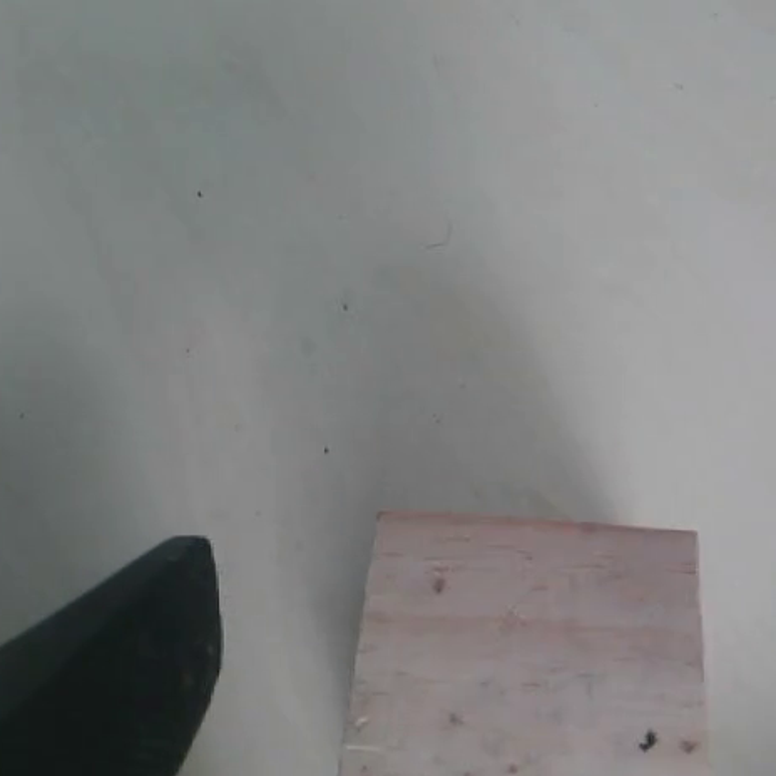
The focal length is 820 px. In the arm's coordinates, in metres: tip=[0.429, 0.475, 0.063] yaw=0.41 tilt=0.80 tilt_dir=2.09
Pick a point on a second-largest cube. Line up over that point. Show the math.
Second-largest cube: pixel (527, 654)
Spot straight below the gripper: (517, 615)
Offset right in the picture ≈ 0.001 m
Offset up in the picture ≈ -0.007 m
Picture right, in the arm's axes = (cos(yaw), sin(yaw)) = (cos(0.41), sin(0.41)) = (0.917, 0.399)
Picture up, in the arm's axes = (-sin(yaw), cos(yaw)) = (-0.399, 0.917)
Move = offset right · picture right + offset up · picture up = 0.001 · (0.917, 0.399) + (-0.007) · (-0.399, 0.917) = (0.004, -0.006) m
Target = tip + move = (0.429, 0.475) + (0.004, -0.006) = (0.433, 0.469) m
Distance to move = √(0.004² + (-0.006)²) = 0.007 m
Lined up to begin with (within 0.02 m)? 0.007 < 0.02, so yes
